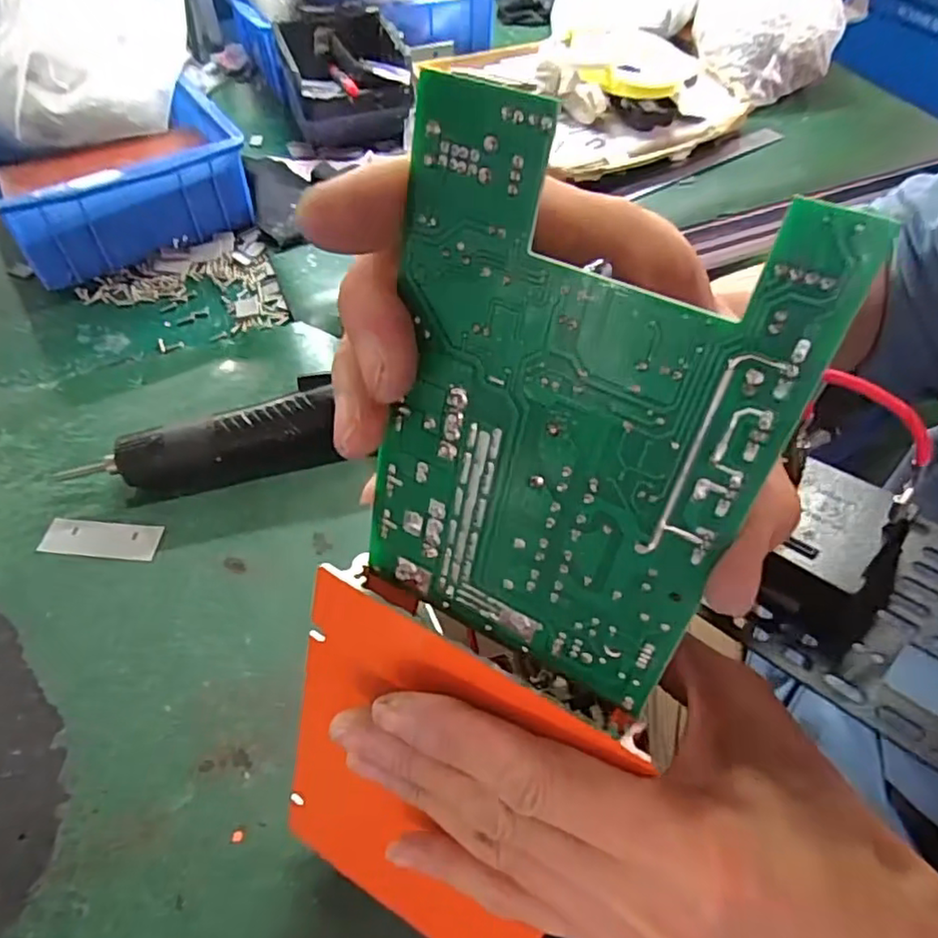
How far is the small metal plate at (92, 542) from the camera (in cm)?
39.4
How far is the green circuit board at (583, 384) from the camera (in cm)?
14.6
